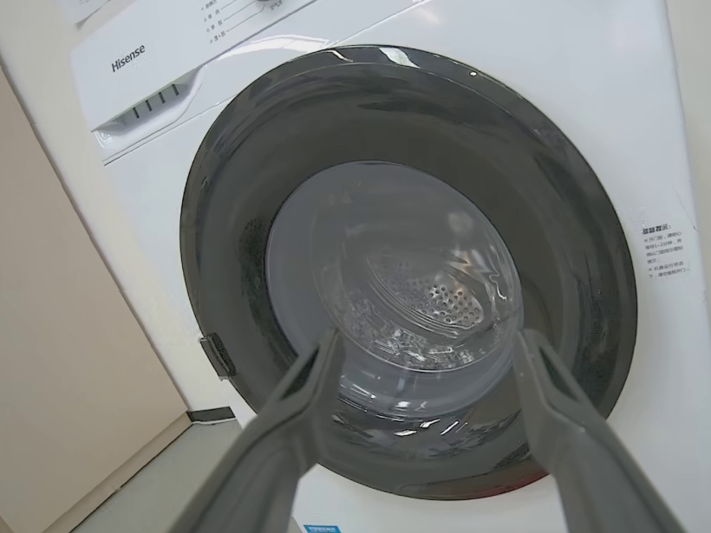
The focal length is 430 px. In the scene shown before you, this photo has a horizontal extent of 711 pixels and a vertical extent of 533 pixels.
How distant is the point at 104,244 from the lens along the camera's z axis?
110.8cm

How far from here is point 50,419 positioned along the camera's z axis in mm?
1019

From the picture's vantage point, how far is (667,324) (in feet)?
1.029

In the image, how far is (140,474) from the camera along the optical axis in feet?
3.771

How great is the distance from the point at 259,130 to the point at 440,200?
170 millimetres

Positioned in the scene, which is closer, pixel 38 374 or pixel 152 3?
pixel 152 3

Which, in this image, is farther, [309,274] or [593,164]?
[309,274]

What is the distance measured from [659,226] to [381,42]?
26.5 cm

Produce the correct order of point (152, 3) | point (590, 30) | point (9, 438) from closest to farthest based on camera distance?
point (590, 30)
point (152, 3)
point (9, 438)

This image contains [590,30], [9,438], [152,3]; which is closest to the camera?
[590,30]

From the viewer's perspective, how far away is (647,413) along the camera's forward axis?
1.124 feet

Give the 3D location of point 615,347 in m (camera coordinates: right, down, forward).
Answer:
(0.212, 0.067, 0.314)

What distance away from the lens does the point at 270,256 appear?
48.3cm

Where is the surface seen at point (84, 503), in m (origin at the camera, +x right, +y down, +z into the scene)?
(-0.620, 0.551, 1.052)

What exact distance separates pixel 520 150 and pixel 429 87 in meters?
0.083

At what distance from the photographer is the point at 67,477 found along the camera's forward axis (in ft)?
3.372

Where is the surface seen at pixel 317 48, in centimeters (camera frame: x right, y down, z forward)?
(-3.0, -18.3, 36.4)

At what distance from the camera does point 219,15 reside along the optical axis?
0.393 metres

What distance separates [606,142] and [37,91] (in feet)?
3.805

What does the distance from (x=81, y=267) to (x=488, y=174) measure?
1.079 meters

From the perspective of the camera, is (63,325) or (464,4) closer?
(464,4)

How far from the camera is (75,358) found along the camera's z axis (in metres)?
1.066

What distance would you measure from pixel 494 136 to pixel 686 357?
9.74 inches
